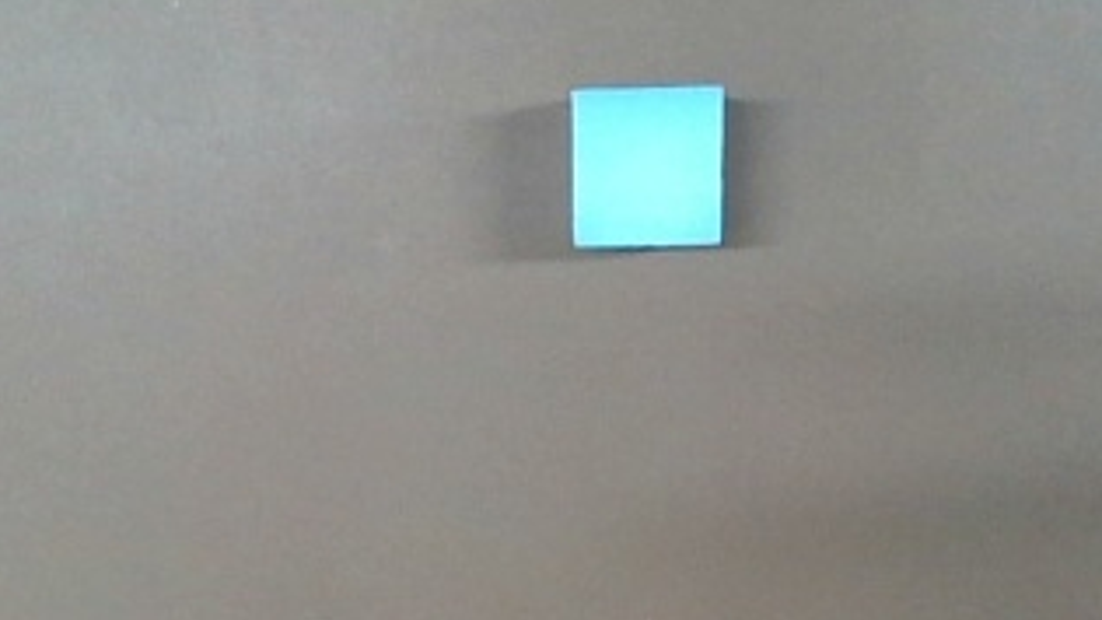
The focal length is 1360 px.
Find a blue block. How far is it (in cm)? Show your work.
Location: (645, 141)
Endpoints: (647, 89), (647, 246)
Apparent size = 246 - 89 = 157 px
Physical size ≈ 6.1 cm
Depth = focal length · physical size / apparent size = 1360 · 6.1 / 157 = 52.8 cm
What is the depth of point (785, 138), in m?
0.58
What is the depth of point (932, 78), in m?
0.57
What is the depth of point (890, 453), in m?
0.60
